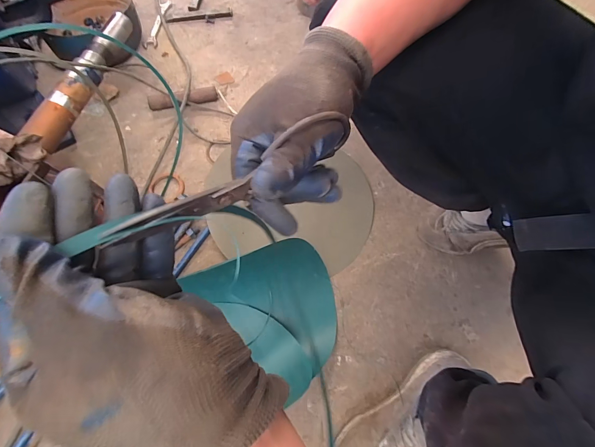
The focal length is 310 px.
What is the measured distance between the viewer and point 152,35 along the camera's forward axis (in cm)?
86.7

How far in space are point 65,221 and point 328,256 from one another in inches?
22.47

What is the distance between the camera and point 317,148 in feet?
0.715

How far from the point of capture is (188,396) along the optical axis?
13.3 cm

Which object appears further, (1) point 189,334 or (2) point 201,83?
(2) point 201,83

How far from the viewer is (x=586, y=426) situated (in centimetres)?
19.6

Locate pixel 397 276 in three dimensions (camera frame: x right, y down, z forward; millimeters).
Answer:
(206, 107, 685)

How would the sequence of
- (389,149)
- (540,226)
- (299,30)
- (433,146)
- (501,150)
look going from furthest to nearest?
(299,30)
(389,149)
(433,146)
(501,150)
(540,226)

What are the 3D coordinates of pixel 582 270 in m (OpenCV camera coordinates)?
(0.253, 0.040, 0.305)

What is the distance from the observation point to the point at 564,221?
0.315m

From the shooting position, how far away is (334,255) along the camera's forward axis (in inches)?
27.38

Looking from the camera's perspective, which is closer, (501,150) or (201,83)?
(501,150)

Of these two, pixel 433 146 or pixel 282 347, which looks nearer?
pixel 433 146

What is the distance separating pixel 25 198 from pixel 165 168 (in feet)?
2.036

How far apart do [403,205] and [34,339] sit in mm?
725

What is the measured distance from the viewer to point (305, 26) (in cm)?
93.4

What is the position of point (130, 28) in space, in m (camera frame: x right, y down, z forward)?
(-0.373, -0.434, 0.641)

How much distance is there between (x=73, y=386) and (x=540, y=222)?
389mm

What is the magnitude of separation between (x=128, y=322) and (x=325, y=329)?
20.93 inches

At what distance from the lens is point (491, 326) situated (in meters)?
0.658

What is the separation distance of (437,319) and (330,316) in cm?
21.6

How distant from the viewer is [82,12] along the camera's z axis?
0.844 metres

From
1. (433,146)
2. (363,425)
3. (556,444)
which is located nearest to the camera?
(556,444)
